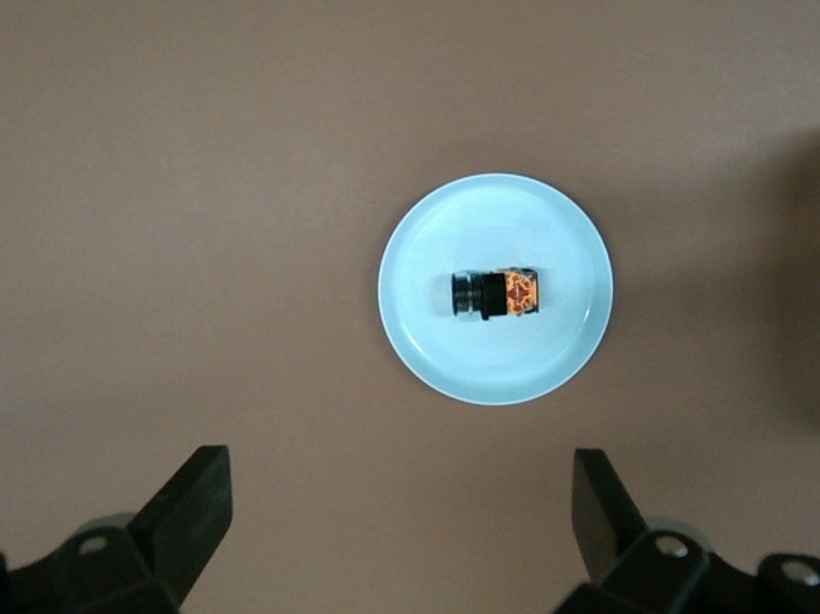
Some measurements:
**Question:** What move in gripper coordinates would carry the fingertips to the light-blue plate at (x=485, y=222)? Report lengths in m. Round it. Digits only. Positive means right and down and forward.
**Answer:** (0.05, -0.07, 0.31)

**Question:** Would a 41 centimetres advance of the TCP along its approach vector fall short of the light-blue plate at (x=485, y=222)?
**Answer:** No

